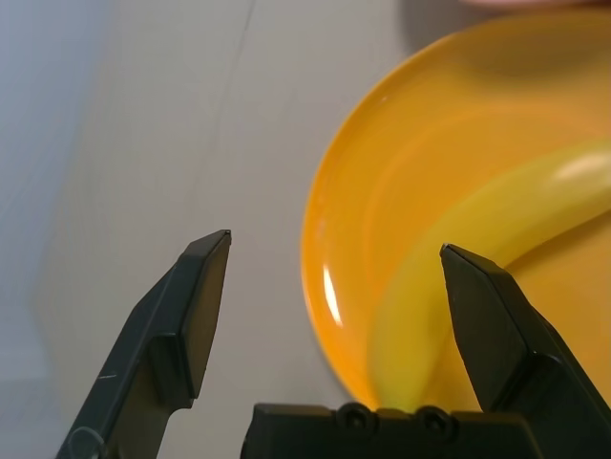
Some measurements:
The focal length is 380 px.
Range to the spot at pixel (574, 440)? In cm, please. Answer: 7.1 centimeters
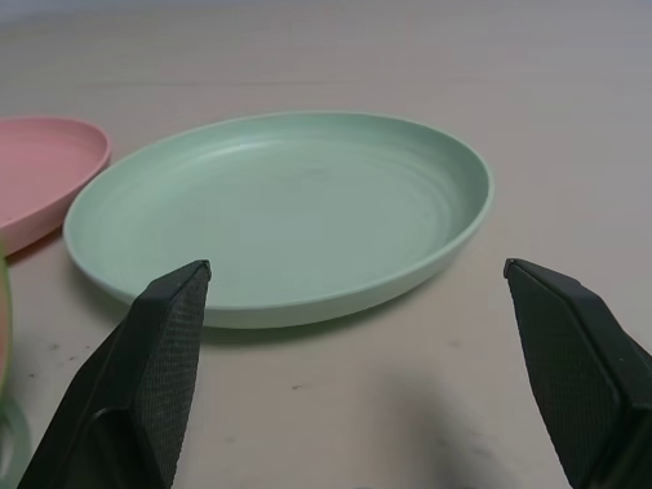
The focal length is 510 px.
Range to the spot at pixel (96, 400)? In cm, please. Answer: 8.0 centimeters
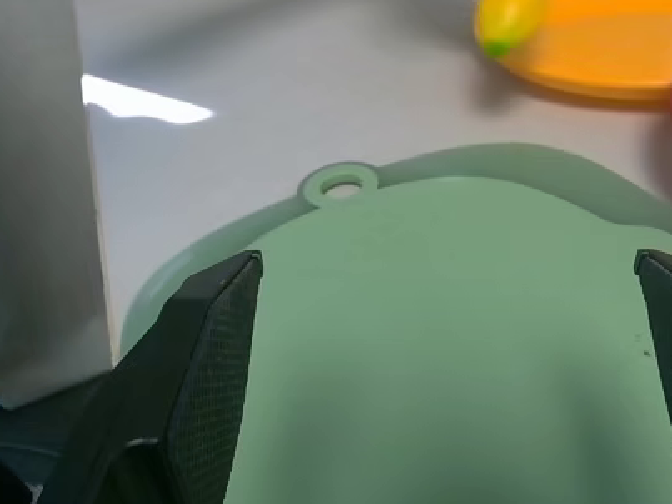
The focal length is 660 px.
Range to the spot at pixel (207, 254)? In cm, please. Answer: 29.3 centimeters
